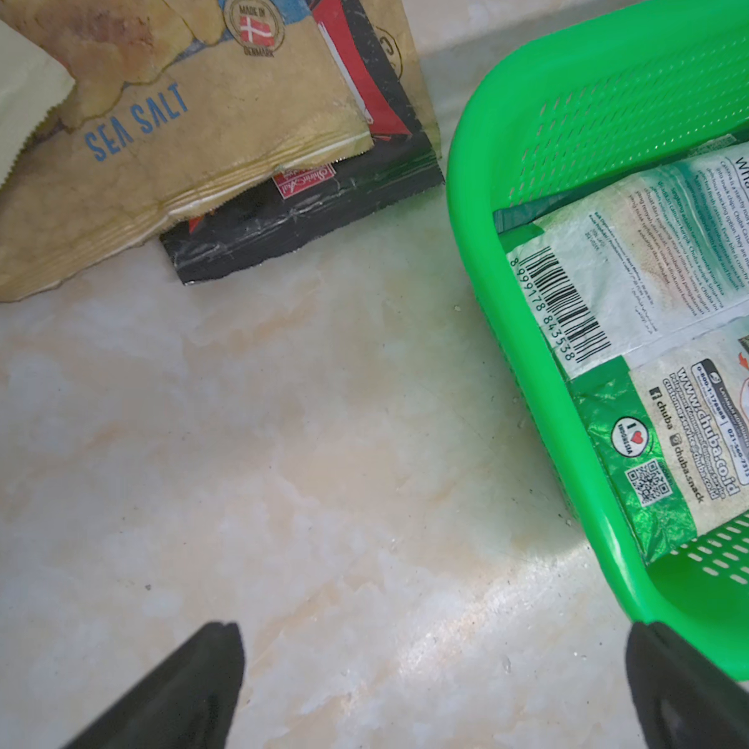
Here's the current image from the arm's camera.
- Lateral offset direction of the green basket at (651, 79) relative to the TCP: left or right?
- right
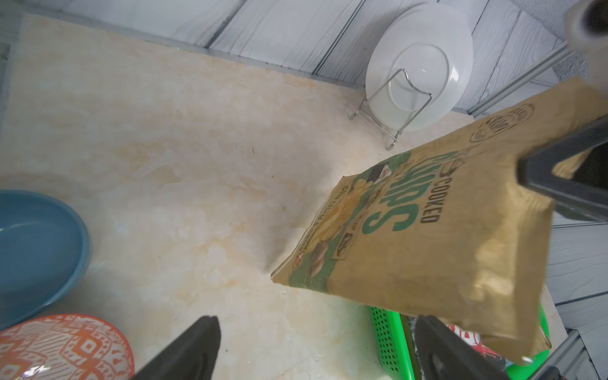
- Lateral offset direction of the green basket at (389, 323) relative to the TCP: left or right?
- right
